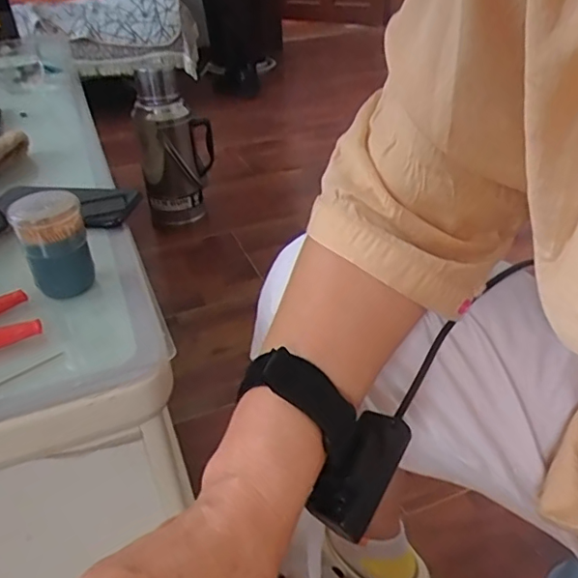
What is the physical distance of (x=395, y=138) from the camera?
0.30m

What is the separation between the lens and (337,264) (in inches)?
12.71

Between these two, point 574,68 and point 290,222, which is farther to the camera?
point 290,222

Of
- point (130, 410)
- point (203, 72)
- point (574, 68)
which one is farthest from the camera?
point (203, 72)

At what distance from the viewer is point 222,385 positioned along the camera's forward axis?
0.98 metres

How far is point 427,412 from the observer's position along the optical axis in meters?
0.40

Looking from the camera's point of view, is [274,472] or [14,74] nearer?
[274,472]

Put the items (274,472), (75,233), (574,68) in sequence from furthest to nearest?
1. (75,233)
2. (274,472)
3. (574,68)

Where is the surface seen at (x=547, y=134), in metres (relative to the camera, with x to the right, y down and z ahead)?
(0.112, -0.067, 0.235)

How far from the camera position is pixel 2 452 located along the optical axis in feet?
1.13

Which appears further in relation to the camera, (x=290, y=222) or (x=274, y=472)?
(x=290, y=222)

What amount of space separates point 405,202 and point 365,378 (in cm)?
10.3

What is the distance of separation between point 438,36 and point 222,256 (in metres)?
1.21

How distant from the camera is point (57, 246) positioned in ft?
1.32

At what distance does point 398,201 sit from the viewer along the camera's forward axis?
30.9cm

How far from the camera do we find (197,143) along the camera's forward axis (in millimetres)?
1398

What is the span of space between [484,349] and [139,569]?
265 mm

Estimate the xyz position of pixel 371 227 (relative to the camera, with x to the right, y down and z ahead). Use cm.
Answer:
(4.9, -3.6, 31.9)

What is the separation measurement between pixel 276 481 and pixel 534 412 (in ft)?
0.71

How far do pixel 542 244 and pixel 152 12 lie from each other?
75.33 inches

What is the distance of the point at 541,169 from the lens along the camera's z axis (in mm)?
249

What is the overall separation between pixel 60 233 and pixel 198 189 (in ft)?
3.45

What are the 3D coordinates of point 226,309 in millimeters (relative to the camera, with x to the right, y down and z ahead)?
(-133, 44, 1154)
